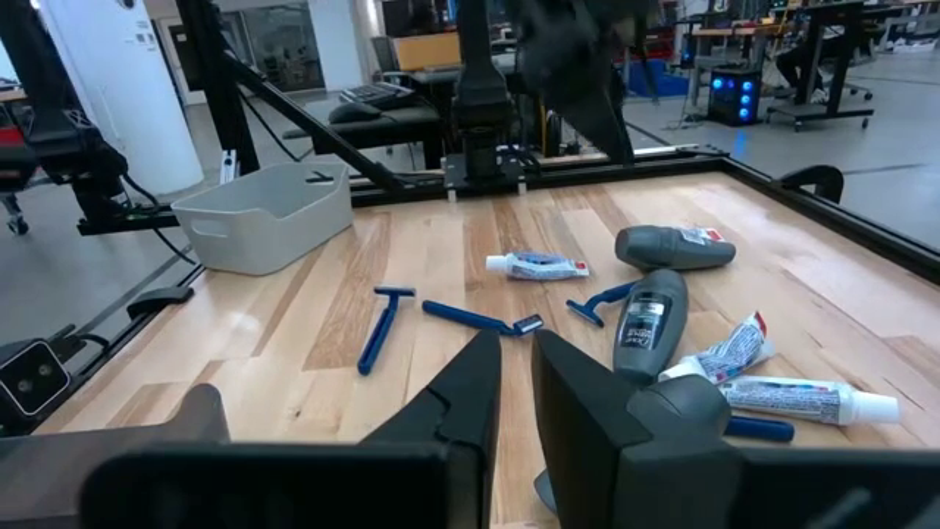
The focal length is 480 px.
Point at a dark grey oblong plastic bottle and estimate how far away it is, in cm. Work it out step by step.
Position in the image: (654, 247)
Edge pixels: (616, 248), (735, 248)
Apparent span = 735 - 616 = 119 px
Actual span ≈ 11.7 cm
Depth = focal length * actual span / apparent span = 480 * 11.7 / 119 = 47.2 cm
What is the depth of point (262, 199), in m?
0.667
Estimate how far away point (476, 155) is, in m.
0.720
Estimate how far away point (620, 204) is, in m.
0.648
